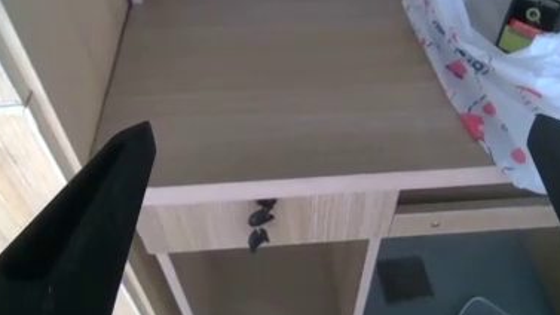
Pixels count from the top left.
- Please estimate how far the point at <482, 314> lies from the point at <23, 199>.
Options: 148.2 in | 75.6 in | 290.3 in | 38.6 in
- 38.6 in
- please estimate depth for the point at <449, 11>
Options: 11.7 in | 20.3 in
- 20.3 in
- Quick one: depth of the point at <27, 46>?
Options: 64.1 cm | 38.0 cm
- 38.0 cm
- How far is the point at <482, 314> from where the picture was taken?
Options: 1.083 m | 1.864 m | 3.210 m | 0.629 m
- 1.083 m
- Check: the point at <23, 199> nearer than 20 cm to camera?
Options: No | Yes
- No
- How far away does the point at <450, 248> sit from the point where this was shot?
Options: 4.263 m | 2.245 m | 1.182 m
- 1.182 m
